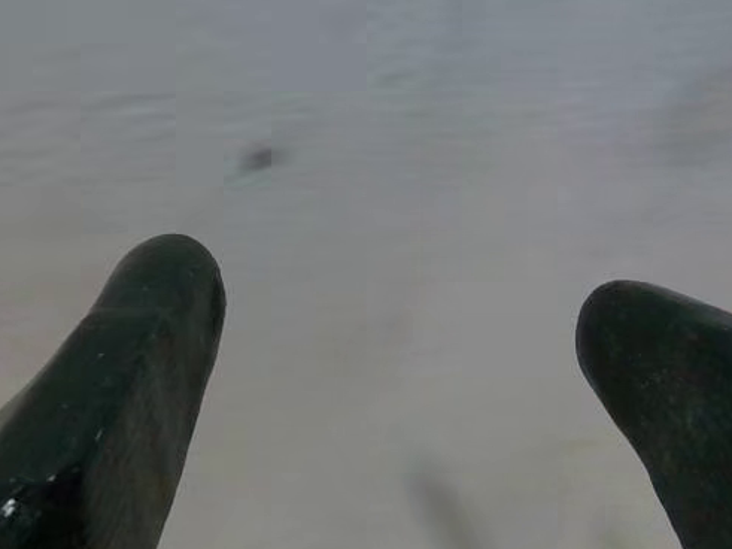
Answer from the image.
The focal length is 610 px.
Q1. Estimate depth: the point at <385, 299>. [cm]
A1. 19.6 cm

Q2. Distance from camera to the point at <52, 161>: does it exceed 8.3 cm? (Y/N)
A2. Y

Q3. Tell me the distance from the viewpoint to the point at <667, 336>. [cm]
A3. 8.1 cm

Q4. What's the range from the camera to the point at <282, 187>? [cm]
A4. 16.2 cm

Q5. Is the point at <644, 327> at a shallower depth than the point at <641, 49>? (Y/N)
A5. Y

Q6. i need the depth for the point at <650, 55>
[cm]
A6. 17.3 cm

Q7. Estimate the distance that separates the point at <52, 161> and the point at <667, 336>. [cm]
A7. 13.0 cm

